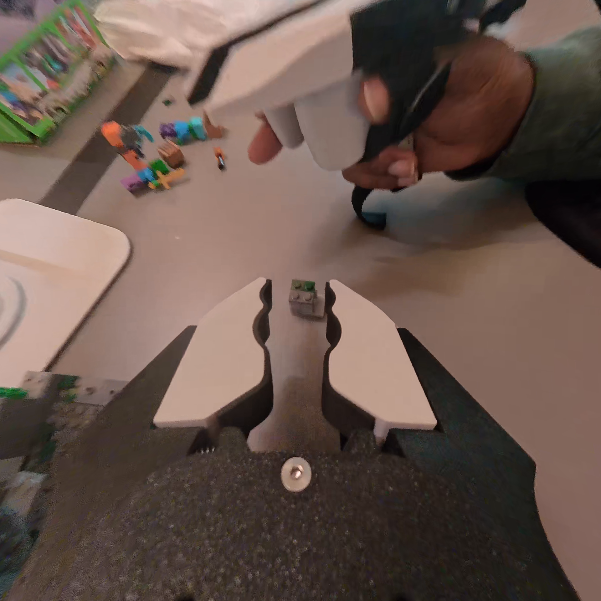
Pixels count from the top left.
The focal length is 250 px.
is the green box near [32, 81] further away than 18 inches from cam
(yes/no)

no

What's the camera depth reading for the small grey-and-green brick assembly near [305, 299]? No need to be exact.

7 inches

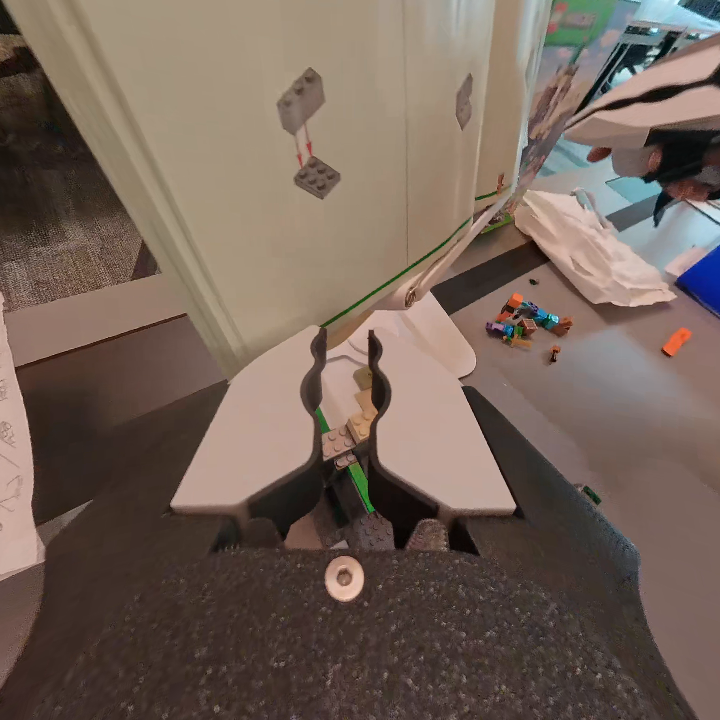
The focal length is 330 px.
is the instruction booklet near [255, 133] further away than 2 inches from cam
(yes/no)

yes

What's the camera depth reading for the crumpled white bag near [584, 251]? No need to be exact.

20 inches

